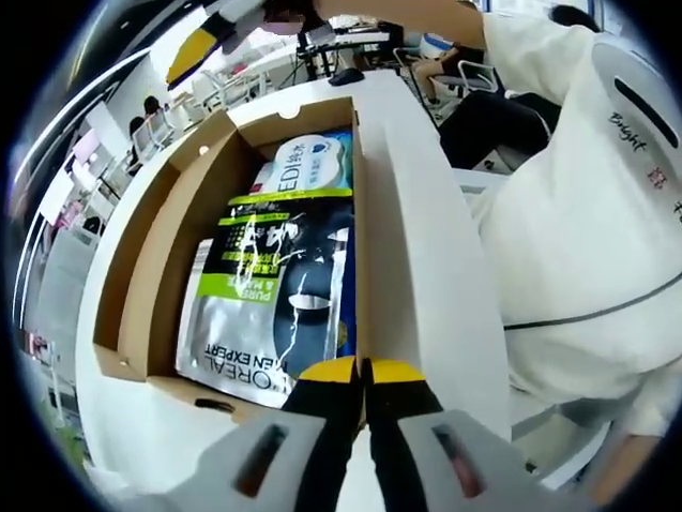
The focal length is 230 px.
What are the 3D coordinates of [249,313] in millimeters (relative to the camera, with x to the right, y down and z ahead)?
(-60, 37, 136)

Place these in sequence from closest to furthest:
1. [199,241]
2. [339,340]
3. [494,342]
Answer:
[339,340] → [494,342] → [199,241]

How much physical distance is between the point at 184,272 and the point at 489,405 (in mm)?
278

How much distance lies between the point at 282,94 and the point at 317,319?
67.8cm

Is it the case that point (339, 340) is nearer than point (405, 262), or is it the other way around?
point (339, 340)

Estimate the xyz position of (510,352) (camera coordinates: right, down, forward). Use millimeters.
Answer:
(174, 100, 169)

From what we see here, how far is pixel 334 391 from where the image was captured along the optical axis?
7.5cm

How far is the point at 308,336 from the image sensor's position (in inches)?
4.83

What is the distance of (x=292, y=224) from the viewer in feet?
0.537

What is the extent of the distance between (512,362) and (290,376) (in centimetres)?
22.0

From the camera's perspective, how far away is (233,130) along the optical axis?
0.777 feet

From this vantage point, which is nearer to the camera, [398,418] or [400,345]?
[398,418]

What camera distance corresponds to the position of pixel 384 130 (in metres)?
0.313

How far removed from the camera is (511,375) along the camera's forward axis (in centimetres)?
17.0

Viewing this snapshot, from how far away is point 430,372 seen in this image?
0.150 m

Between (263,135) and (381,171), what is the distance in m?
0.157

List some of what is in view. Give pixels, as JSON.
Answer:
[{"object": "shoe box", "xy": [361, 245]}]

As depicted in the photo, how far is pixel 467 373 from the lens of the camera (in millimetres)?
142
